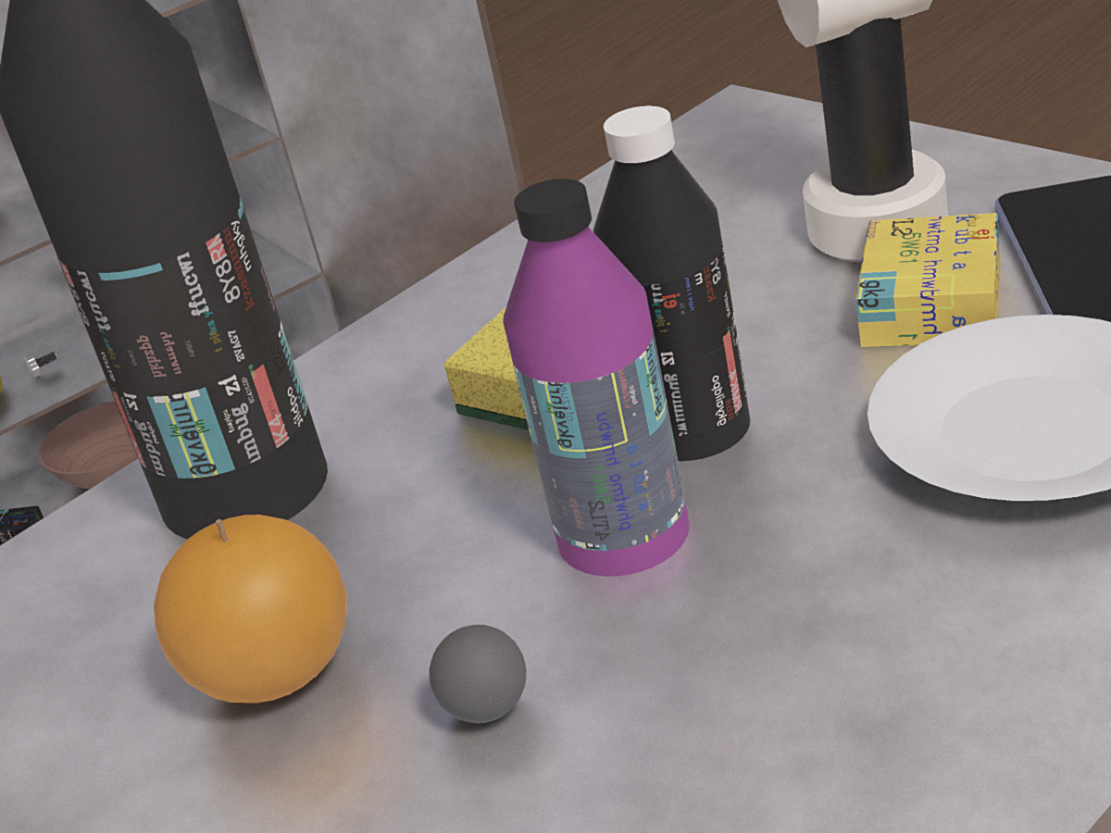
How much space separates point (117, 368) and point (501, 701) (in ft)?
0.84

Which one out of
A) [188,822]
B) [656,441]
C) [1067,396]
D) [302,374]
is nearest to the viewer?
[188,822]

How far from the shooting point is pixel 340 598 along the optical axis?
739mm

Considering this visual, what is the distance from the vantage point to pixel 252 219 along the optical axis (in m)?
2.35

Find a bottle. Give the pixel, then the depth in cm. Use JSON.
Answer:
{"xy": [677, 279], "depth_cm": 78.6}

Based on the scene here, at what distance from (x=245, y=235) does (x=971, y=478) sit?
349 mm

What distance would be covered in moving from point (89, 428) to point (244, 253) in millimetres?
1599

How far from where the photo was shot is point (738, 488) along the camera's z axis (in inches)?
32.09

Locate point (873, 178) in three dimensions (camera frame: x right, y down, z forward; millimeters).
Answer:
(173, -130, 945)

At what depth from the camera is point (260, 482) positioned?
847 mm

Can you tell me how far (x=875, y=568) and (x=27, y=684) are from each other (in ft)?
1.27

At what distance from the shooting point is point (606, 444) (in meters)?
0.74

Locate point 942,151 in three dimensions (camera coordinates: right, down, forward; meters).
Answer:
(0.235, -0.161, 1.054)

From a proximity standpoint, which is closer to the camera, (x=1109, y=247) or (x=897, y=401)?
(x=897, y=401)

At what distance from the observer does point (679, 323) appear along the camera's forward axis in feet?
2.62

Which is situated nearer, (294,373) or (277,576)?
(277,576)

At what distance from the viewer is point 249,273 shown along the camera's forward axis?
2.662 feet

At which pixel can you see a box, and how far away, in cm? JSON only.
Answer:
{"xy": [927, 278], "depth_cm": 87.8}

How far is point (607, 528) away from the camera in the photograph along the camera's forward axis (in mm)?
763
